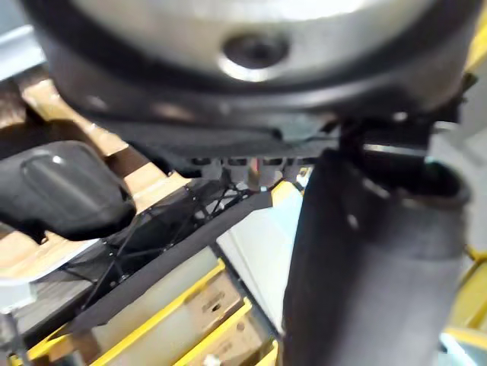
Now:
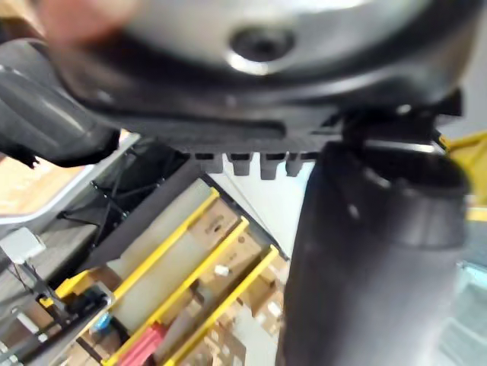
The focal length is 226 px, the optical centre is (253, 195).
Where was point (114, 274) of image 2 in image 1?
[95, 344]
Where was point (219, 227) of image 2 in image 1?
[218, 307]
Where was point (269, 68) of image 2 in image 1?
moved
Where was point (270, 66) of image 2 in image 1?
moved
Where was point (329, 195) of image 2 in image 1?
on the gripper
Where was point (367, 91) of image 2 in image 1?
moved
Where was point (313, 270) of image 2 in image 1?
on the gripper
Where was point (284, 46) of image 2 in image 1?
moved
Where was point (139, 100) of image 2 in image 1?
on the gripper
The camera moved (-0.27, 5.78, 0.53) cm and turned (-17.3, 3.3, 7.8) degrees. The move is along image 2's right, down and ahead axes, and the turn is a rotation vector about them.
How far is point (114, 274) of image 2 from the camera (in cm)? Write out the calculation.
Same point in image 1: (95, 344)
Lens distortion: small
With the camera's turn undone = (95, 344) rotated by (17.3, -3.3, -7.8) degrees = (115, 281)
Parallax in y = 281 - 274 = 7 px, too small to triangulate
Depth: about 162.3 cm
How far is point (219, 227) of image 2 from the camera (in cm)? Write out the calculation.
Same point in image 1: (218, 307)
Lens distortion: small
With the camera's turn undone = (218, 307) rotated by (17.3, -3.3, -7.8) degrees = (218, 236)
Parallax in y = 236 - 227 = 9 px, too small to triangulate
Depth: about 156.0 cm
